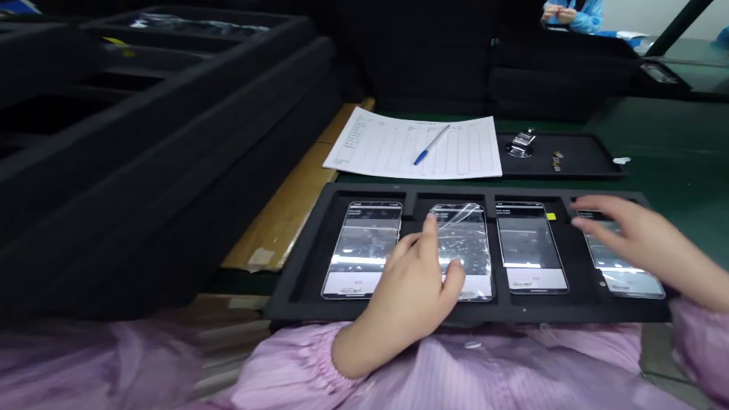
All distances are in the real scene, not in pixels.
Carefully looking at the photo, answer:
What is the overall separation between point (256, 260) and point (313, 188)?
143mm

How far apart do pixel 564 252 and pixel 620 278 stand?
74 millimetres

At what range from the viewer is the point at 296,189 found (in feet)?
1.396

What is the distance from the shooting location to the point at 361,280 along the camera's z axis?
30.9 cm

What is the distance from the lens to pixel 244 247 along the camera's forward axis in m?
0.380

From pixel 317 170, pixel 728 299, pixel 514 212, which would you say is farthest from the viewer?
pixel 317 170

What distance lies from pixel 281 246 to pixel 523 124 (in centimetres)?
57.1

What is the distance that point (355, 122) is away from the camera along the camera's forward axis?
19.25 inches

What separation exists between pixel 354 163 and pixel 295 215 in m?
0.137

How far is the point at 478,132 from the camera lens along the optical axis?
1.391 feet

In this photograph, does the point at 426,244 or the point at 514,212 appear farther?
the point at 514,212

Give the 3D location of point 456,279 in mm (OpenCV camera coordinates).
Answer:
(86, 96, 226)

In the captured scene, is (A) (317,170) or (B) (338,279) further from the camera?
(A) (317,170)

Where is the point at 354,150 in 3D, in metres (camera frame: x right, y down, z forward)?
(-0.015, -0.129, 0.452)

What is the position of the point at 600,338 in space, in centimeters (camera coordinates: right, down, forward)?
(38.6, 30.5, 32.7)

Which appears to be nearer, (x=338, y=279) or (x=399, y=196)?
(x=338, y=279)

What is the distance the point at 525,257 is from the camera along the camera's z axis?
0.271 meters

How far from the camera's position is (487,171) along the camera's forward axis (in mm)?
356

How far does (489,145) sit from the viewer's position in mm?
387

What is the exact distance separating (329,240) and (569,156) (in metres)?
0.444

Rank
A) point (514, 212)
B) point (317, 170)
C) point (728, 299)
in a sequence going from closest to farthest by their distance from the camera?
1. point (728, 299)
2. point (514, 212)
3. point (317, 170)

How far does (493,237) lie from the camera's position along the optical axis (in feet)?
0.972

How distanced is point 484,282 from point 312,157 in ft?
1.199
